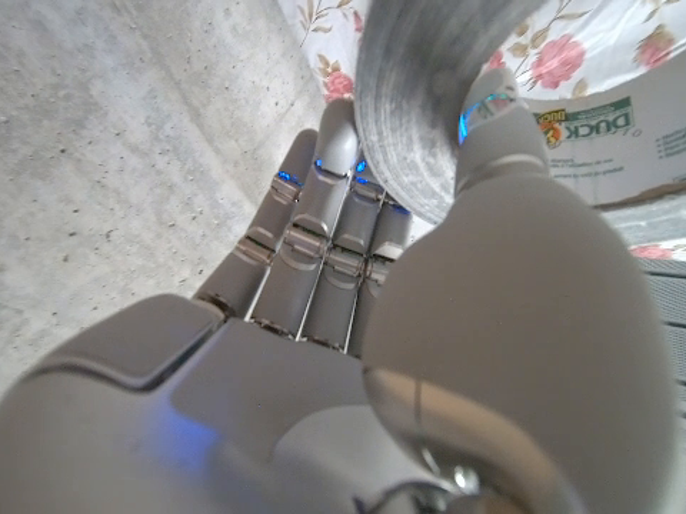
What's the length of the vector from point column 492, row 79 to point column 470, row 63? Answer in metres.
0.013
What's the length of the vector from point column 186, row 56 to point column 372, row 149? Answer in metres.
0.506
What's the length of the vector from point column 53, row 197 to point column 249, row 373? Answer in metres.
0.446
